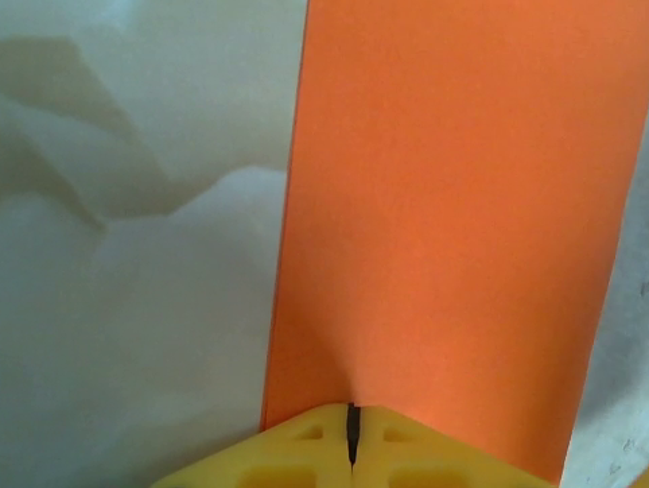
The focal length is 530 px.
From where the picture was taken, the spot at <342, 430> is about 8.1 cm away.
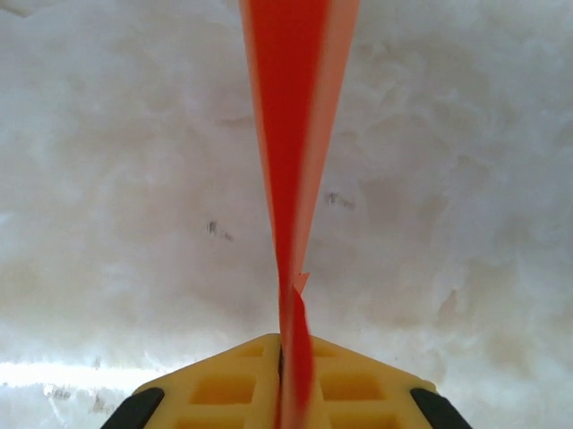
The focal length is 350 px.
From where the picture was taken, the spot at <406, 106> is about 16.0 cm away.
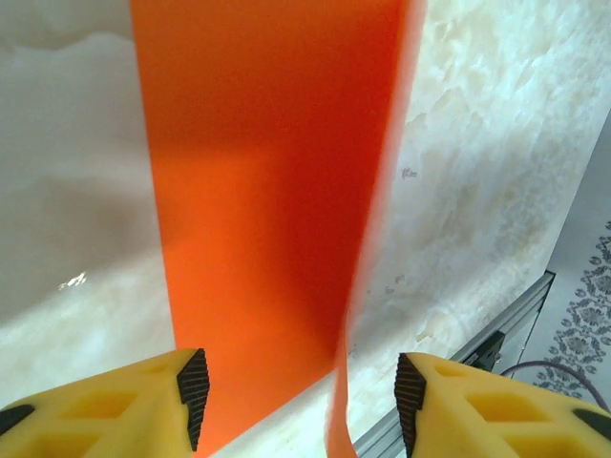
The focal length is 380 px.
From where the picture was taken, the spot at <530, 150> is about 31.8 cm away.
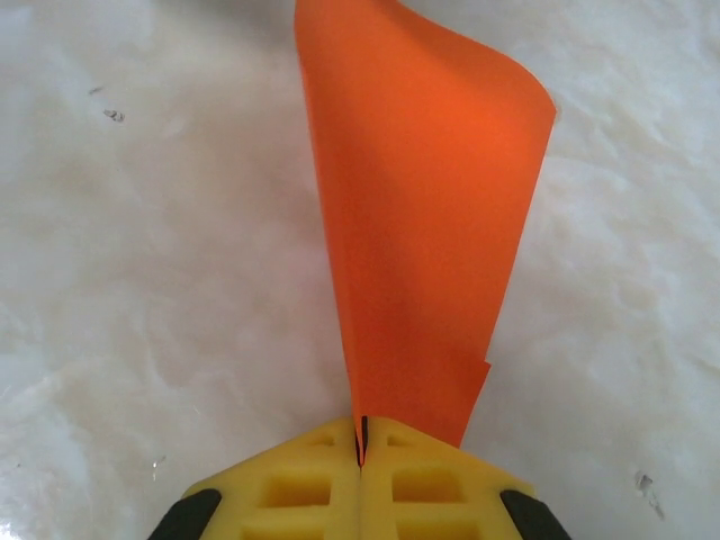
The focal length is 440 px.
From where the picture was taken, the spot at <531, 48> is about 16.7 cm away.
